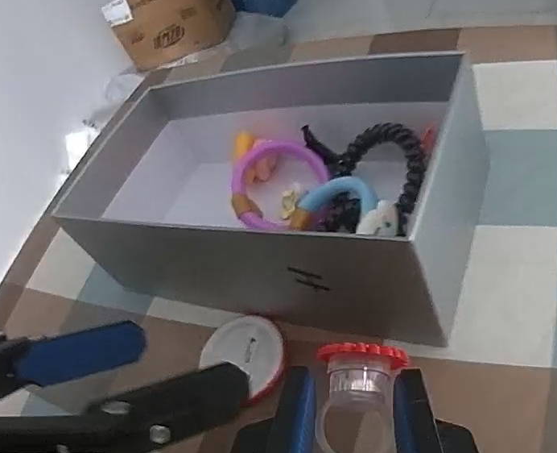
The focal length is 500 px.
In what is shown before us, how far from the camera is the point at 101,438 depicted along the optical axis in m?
0.109

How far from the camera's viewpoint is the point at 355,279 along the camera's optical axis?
15.6cm

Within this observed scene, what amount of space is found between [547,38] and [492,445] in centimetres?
24.5

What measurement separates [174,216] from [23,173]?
37.46 inches

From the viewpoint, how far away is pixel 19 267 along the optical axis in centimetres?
33.5

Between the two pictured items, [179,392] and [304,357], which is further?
[304,357]

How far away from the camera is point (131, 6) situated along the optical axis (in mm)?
1096

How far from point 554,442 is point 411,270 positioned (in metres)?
0.075

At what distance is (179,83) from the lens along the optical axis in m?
0.262

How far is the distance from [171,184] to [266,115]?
3.04 inches

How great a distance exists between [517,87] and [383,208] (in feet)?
0.422

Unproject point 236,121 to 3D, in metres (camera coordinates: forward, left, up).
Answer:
(0.267, 0.024, 0.057)

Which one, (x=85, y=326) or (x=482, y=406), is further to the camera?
(x=85, y=326)

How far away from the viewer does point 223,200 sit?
0.915ft

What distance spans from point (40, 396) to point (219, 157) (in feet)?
0.570

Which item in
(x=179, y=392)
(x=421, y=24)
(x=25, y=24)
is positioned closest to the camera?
(x=179, y=392)

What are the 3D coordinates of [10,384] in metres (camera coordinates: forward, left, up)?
(0.167, 0.107, -0.058)

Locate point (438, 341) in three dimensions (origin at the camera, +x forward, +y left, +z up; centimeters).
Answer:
(16.9, -5.7, -4.1)

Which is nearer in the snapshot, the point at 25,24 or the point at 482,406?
the point at 482,406

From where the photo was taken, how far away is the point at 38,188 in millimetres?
1098

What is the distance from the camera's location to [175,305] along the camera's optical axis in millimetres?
243

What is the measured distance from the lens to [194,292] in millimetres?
225

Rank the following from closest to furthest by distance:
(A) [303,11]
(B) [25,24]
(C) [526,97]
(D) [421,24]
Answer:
(C) [526,97] < (B) [25,24] < (D) [421,24] < (A) [303,11]
